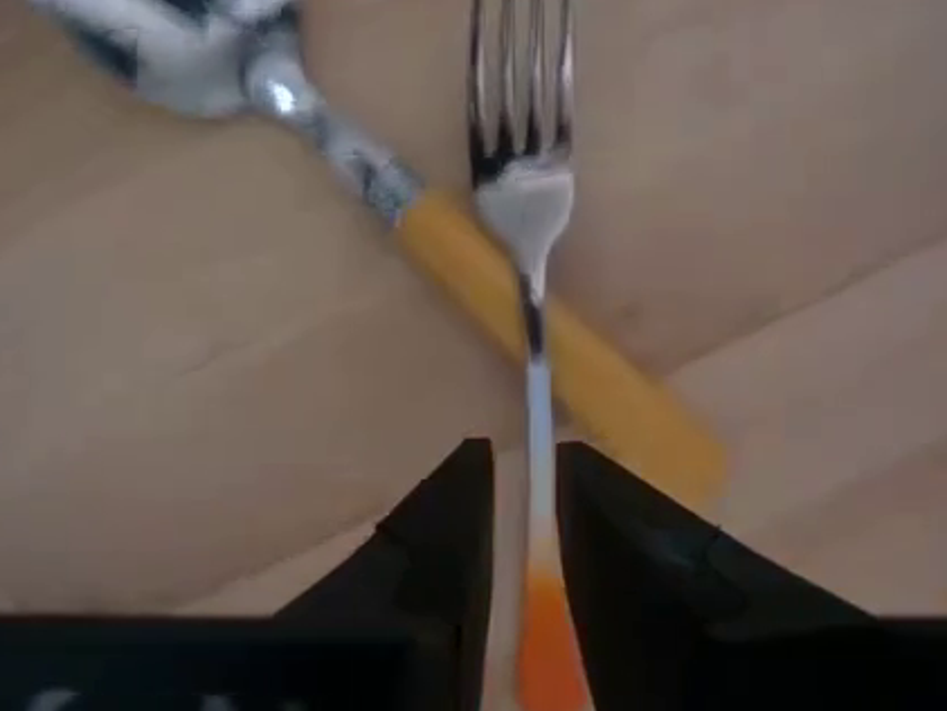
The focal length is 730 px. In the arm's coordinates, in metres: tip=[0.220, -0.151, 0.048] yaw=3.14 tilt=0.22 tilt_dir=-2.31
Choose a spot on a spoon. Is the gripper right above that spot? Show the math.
Spoon: pixel (343, 145)
Going straight down, the gripper lands at: (472, 385)
Offset right in the picture ≈ -0.028 m
Offset up in the picture ≈ 0.054 m
Picture right, in the arm's axes = (cos(yaw), sin(yaw)) = (cos(3.14), sin(3.14)) = (-1.000, 0.002)
Picture up, in the arm's axes = (-sin(yaw), cos(yaw)) = (-0.002, -1.000)
Move = offset right × picture right + offset up × picture up = -0.028 × (-1.000, 0.002) + 0.054 × (-0.002, -1.000) = (0.028, -0.054) m
Goal = tip + move = (0.220, -0.151) + (0.028, -0.054) = (0.248, -0.205) m
Distance to move = √(0.028² + (-0.054)²) = 0.061 m
Lined up (within 0.02 m)? 0.061 ≥ 0.02, so no
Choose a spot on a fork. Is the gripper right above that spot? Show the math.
Fork: pixel (525, 277)
Going straight down, the gripper lands at: (472, 385)
Offset right in the picture ≈ 0.011 m
Offset up in the picture ≈ 0.025 m
Picture right, in the arm's axes = (cos(yaw), sin(yaw)) = (cos(3.14), sin(3.14)) = (-1.000, 0.002)
Picture up, in the arm's axes = (-sin(yaw), cos(yaw)) = (-0.002, -1.000)
Move = offset right × picture right + offset up × picture up = 0.011 × (-1.000, 0.002) + 0.025 × (-0.002, -1.000) = (-0.011, -0.025) m
Goal = tip + move = (0.220, -0.151) + (-0.011, -0.025) = (0.209, -0.176) m
Distance to move = √((-0.011)² + (-0.025)²) = 0.027 m
Lined up (within 0.02 m)? 0.027 ≥ 0.02, so no
